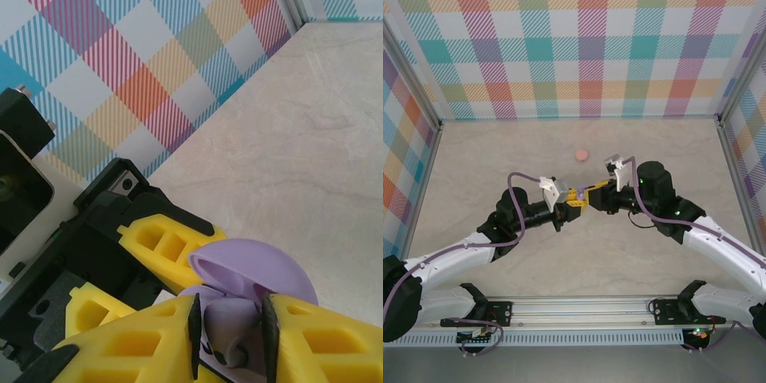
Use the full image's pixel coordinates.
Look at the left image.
Getting the fingertips onto the lilac earbud seen at (x=228, y=334) requires moving 0.1 centimeters left, 0.5 centimeters down and 0.4 centimeters back.
